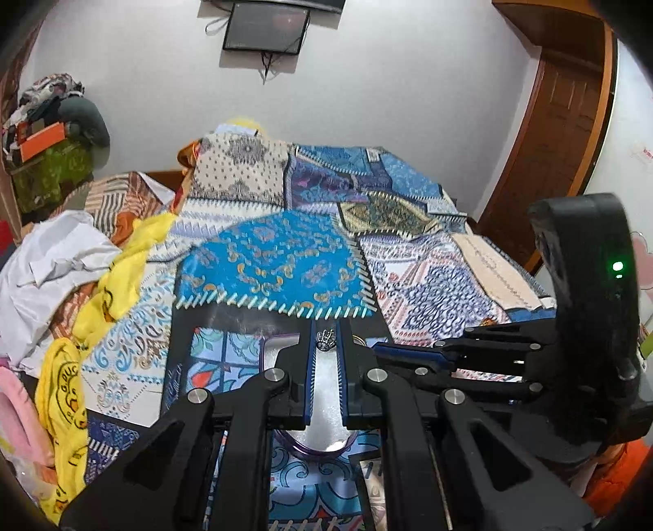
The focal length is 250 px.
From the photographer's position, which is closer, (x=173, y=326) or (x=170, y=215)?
(x=173, y=326)

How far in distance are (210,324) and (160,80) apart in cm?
143.3

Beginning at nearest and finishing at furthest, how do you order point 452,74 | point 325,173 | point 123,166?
point 325,173 → point 123,166 → point 452,74

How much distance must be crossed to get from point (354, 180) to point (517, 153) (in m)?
1.86

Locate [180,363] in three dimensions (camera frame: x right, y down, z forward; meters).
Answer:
(-0.125, 0.085, 0.174)

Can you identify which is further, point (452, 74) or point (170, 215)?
point (452, 74)

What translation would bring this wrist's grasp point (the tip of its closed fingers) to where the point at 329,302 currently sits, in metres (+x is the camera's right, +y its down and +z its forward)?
(0.002, 0.008, 0.137)

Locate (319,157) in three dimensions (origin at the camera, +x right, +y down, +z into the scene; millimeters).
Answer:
(-23, -317, 704)

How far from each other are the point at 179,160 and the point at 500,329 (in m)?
0.81

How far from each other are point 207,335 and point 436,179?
1.96 meters

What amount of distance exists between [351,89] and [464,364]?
1.49 m

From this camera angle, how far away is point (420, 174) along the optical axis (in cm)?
77.7

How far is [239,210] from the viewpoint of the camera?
1.586 ft

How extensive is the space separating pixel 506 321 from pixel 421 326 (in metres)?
0.12

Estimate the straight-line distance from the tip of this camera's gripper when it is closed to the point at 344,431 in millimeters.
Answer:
79

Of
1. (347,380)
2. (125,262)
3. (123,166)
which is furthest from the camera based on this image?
(123,166)

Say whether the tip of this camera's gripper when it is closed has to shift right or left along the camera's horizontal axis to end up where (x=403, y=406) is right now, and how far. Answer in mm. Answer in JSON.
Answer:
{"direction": "right", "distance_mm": 23}

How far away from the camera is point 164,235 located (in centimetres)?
38.8

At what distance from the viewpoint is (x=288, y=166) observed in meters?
0.58

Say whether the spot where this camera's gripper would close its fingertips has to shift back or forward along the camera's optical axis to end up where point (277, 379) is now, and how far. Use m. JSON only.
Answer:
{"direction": "back", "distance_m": 0.053}

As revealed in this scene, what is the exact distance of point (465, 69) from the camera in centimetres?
113.6

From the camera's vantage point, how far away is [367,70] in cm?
110.6

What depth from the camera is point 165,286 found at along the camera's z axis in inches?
8.51

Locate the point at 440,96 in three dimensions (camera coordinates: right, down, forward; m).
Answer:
(0.751, -1.112, 1.275)

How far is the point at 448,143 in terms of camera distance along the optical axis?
1.54 metres

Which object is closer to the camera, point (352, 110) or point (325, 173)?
point (325, 173)

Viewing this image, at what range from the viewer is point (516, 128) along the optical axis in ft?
4.79
